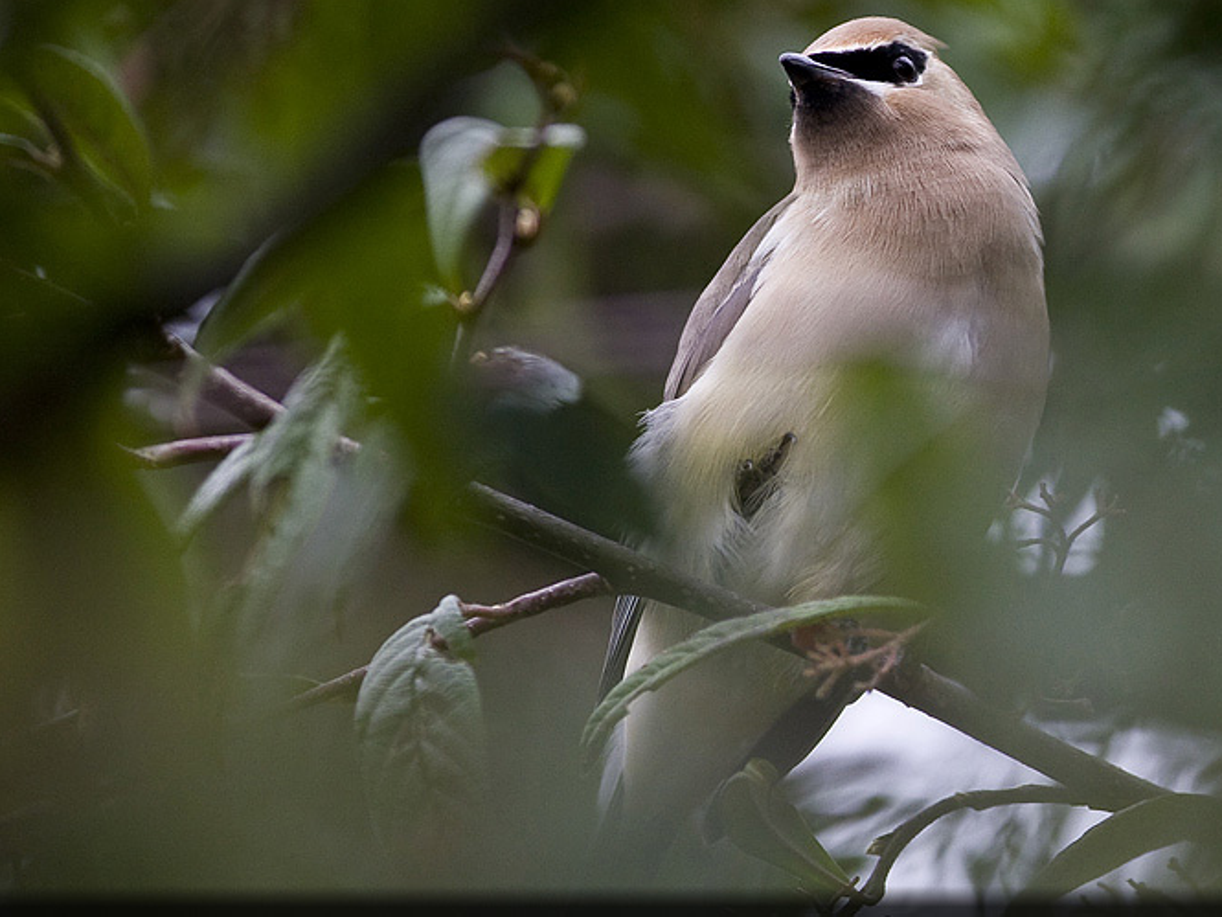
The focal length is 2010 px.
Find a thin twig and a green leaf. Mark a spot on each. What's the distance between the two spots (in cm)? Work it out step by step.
Thin twig: pixel (475, 629), depth ~ 31.8 cm
Green leaf: pixel (710, 647), depth ~ 28.8 cm
Gap in the image plane ~ 3.7 cm
Depth gap = 31.8 - 28.8 = 3.0 cm
Total distance = sqrt(gap in the image plane**2 + depth gap**2) = sqrt(3.7**2 + 3.0**2) = 4.8 cm
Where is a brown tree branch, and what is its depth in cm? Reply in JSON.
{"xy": [905, 680], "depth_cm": 32.0}
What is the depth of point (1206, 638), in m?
0.29
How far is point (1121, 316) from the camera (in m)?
0.32
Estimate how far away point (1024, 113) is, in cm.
35.4
